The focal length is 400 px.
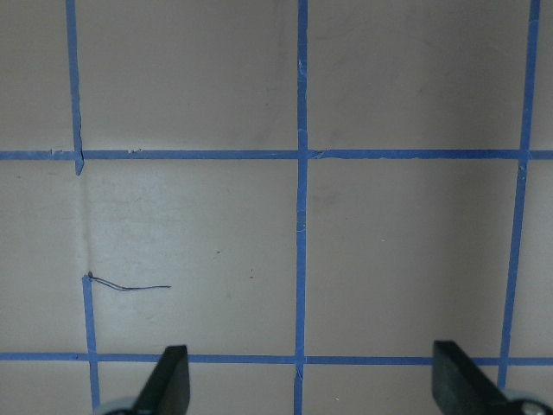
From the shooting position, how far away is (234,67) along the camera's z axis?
0.425 metres

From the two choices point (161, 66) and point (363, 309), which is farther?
point (363, 309)

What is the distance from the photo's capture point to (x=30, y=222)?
0.456 meters

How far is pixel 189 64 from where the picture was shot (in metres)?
0.425

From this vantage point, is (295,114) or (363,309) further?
(363,309)

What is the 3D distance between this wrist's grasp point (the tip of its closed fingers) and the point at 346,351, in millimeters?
339

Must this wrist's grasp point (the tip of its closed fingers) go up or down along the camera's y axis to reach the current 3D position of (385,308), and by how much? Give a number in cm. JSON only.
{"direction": "down", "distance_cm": 5.8}

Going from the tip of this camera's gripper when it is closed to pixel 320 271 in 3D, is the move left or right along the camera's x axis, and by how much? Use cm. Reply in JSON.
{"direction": "right", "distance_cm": 3.7}

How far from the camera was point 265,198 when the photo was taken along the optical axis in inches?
17.57

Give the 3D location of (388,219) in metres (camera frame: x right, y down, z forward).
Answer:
(0.122, 0.013, 0.447)

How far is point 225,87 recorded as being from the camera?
16.87 inches

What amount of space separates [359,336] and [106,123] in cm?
37.2

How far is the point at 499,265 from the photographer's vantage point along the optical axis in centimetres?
45.3

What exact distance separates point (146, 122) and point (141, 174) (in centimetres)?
5.7

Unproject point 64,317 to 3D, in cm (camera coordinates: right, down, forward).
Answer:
(-25.3, 13.0, 47.3)

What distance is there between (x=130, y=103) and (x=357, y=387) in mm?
416

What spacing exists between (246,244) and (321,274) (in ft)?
0.303

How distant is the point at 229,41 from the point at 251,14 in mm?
36

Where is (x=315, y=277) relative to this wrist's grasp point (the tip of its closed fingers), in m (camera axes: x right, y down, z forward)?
(0.031, 0.022, 0.299)

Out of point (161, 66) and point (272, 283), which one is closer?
point (161, 66)

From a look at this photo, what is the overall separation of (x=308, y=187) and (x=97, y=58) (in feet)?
0.868

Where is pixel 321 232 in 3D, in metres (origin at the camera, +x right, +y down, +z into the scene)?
(0.049, 0.028, 0.451)

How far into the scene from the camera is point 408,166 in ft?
1.435

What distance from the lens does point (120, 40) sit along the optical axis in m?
0.423

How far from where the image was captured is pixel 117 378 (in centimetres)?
48.4
